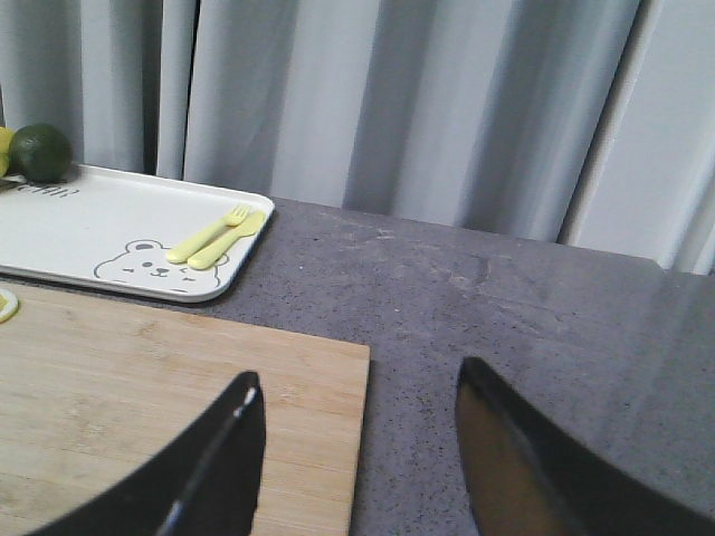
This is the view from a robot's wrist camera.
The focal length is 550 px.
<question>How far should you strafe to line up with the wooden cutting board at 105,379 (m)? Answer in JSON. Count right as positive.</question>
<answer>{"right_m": -0.171}</answer>
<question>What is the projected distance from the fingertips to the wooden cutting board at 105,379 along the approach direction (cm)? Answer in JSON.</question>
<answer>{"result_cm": 22.0}</answer>
